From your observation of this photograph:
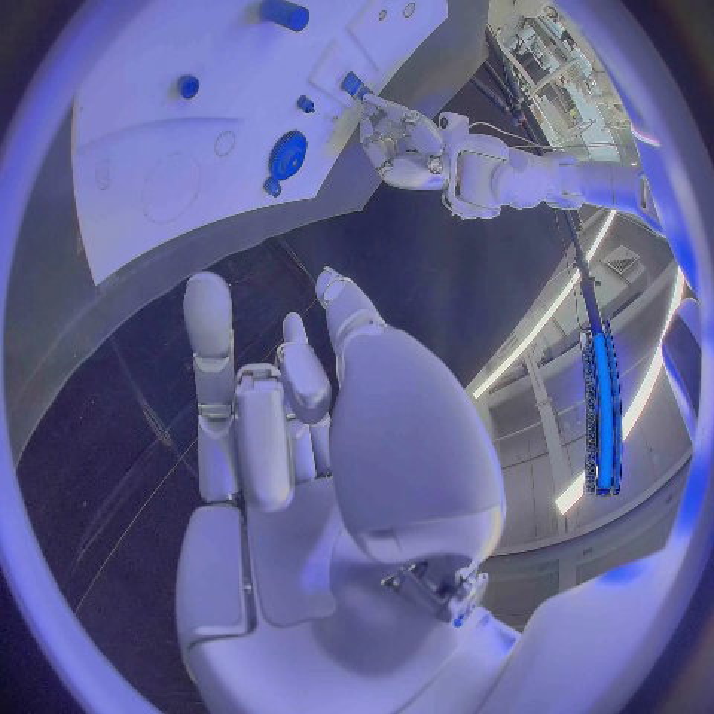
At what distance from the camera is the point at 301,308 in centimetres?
88.8

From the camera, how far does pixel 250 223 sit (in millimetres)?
273

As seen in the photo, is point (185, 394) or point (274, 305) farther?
point (274, 305)

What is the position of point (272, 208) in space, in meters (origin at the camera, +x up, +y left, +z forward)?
(0.201, 0.130, 0.293)

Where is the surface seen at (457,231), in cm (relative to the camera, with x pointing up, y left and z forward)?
(39.7, -42.7, 66.9)

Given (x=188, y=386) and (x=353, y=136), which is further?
(x=188, y=386)

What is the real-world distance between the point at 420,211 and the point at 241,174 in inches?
27.48

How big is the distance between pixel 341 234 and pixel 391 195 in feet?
0.83

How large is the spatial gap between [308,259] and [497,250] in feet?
2.76

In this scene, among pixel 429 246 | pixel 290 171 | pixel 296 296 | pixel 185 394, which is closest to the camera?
pixel 290 171

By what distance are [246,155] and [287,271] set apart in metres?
0.76

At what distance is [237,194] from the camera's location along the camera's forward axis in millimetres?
203

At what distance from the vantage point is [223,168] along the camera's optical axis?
15.7 centimetres

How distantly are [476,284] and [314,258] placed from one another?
735 millimetres

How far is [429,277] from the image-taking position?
0.79m

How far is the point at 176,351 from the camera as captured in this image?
57.2 centimetres

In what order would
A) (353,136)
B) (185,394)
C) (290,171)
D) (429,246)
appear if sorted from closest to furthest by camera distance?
1. (290,171)
2. (353,136)
3. (185,394)
4. (429,246)

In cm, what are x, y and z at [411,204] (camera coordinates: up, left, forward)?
(47.5, -24.1, 67.8)

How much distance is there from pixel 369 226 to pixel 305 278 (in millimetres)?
367

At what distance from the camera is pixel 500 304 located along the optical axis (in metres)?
0.73

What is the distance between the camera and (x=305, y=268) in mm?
937

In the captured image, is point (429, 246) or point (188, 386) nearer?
point (188, 386)

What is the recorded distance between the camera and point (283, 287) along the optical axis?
867 mm
